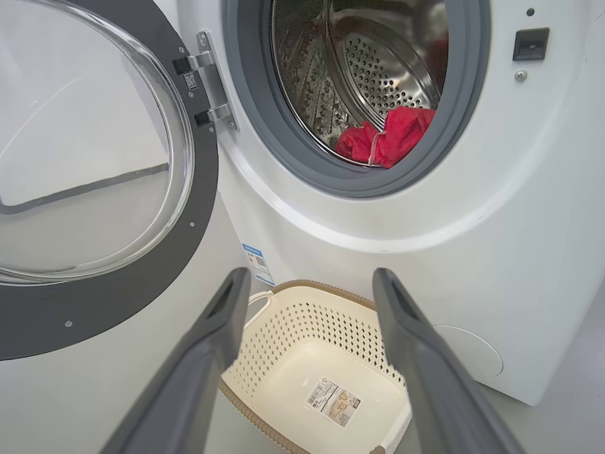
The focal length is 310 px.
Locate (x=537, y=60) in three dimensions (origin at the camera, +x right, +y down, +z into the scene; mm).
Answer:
(181, -128, 231)

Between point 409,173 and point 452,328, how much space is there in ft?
0.759

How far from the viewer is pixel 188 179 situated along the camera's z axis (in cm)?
47.6

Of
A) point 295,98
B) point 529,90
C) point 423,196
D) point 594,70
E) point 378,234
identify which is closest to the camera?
point 594,70

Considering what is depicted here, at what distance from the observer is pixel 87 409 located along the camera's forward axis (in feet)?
1.909

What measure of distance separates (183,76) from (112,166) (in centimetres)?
16.0

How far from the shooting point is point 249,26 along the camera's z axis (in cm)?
41.2

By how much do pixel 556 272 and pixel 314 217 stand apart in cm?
32.0

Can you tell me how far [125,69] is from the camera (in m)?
0.394

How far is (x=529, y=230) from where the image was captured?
289mm

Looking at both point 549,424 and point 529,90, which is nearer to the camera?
point 529,90

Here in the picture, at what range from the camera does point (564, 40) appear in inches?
8.38

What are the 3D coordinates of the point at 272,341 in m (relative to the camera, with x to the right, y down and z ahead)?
(-0.055, 0.212, 0.572)

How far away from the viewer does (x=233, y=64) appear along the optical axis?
433mm

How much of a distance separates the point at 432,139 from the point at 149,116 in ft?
1.216

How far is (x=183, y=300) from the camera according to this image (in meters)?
0.787

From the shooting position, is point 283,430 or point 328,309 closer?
point 283,430
